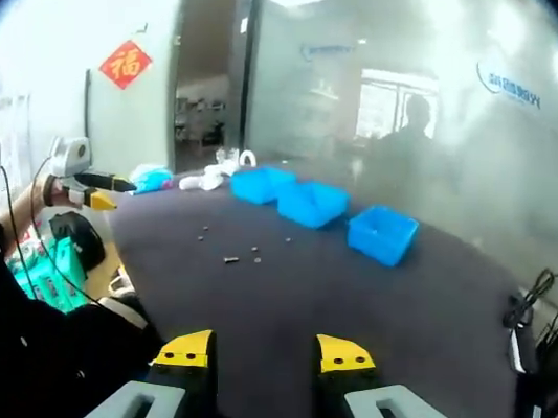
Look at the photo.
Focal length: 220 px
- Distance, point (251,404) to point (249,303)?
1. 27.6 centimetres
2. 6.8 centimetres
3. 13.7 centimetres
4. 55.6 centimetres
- 3.
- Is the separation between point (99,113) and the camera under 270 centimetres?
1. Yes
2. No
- 1.
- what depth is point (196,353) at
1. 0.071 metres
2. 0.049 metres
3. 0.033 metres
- 1.
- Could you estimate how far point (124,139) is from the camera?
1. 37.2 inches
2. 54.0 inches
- 2.
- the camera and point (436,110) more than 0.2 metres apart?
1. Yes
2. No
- 1.
